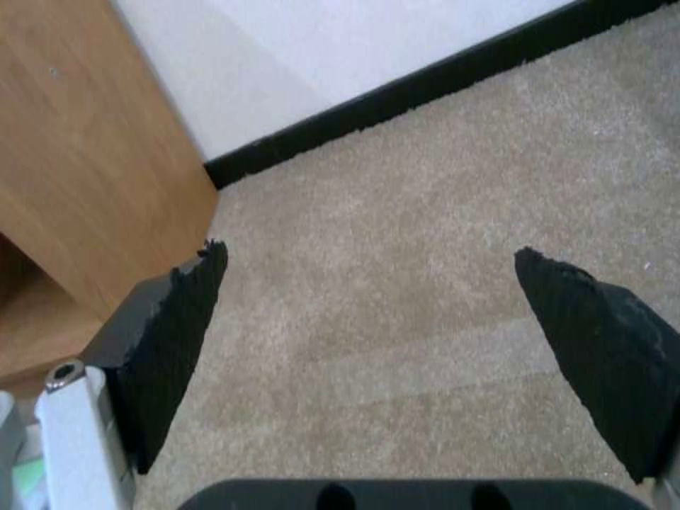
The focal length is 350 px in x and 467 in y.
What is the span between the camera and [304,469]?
0.354 m

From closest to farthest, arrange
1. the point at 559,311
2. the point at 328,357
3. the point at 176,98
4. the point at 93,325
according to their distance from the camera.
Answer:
the point at 559,311, the point at 328,357, the point at 93,325, the point at 176,98

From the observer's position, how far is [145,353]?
0.250 feet

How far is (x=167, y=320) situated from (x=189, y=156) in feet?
2.096

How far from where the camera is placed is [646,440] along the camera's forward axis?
73mm

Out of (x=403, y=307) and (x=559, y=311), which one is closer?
(x=559, y=311)

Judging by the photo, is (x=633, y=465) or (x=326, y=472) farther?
(x=326, y=472)

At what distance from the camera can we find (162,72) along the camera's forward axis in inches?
23.41

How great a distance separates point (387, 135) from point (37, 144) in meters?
0.488

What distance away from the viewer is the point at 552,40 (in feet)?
1.815

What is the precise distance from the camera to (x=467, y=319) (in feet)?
1.235

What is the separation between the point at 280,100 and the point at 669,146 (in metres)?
0.557

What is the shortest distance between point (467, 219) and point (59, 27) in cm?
56.2

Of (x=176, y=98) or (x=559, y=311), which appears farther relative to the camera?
(x=176, y=98)

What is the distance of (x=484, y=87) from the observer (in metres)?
0.585

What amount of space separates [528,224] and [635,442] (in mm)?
378

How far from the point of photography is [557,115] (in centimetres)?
49.1

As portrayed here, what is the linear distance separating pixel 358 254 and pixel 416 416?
196 mm

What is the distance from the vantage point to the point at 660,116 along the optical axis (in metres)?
0.426

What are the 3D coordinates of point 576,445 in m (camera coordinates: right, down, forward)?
(0.195, 0.118, 0.283)

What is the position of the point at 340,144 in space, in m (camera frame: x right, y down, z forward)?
(0.000, -0.159, 0.651)

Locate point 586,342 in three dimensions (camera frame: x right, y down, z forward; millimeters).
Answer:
(63, 17, 88)

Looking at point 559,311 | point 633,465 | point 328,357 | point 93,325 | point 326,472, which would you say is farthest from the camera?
point 93,325
